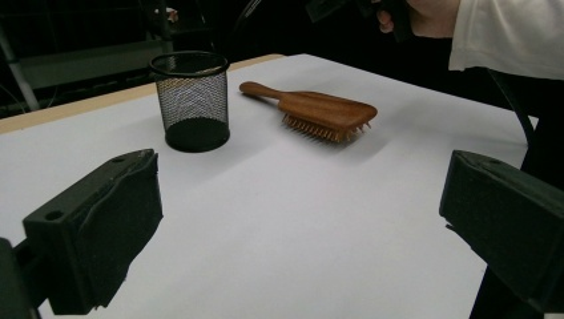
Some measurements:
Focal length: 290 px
If the wrist rolled 180 degrees so the camera is upside down, would the wooden hairbrush show up to the left or right of the cup?
Left
A point one quarter of the way from the cup toward the wooden hairbrush lies on which side of the cup, left or right?
Right
